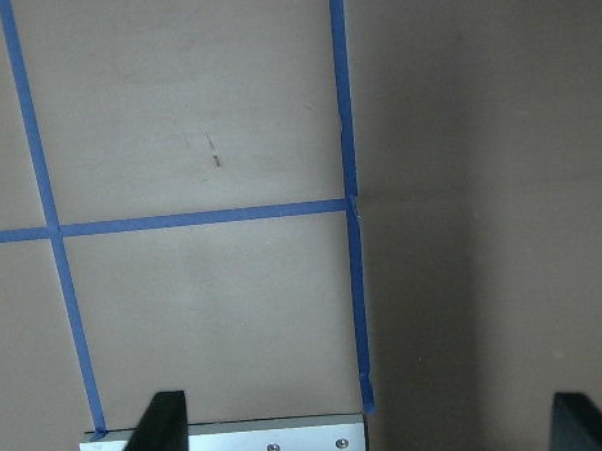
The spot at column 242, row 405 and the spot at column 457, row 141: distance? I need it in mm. Close to 291 mm.
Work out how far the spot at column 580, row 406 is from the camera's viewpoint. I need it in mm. The spot at column 580, row 406 sits about 128 mm away.
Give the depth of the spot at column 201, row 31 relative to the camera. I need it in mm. I'd estimate 435 mm.
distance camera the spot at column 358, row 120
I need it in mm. Close to 452 mm.
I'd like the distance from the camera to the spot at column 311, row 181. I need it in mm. Roughly 468 mm.
